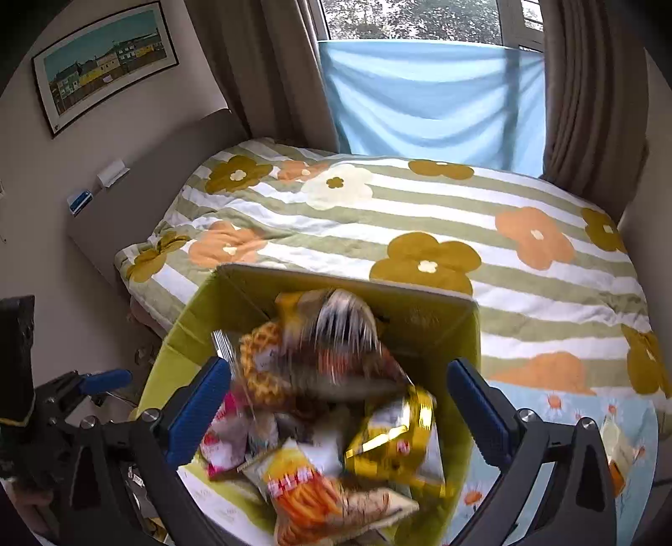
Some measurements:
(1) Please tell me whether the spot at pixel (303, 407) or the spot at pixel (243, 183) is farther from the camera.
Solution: the spot at pixel (243, 183)
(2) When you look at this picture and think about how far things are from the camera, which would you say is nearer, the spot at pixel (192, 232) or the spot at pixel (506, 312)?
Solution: the spot at pixel (506, 312)
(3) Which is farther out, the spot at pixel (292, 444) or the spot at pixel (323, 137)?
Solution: the spot at pixel (323, 137)
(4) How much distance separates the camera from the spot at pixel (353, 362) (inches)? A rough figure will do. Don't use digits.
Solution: eight inches
